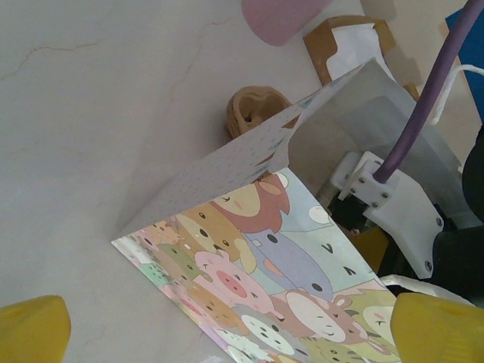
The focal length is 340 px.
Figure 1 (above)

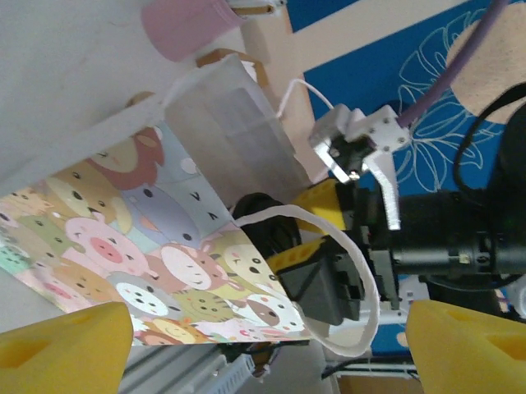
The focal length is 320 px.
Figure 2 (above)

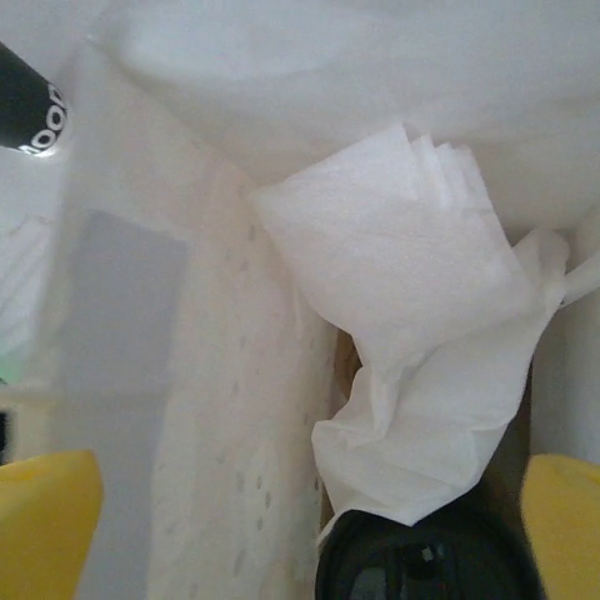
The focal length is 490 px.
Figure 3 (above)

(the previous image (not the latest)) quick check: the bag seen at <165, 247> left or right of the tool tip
left
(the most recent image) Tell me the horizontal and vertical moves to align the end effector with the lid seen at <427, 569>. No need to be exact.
46 millimeters to the right / 109 millimeters down
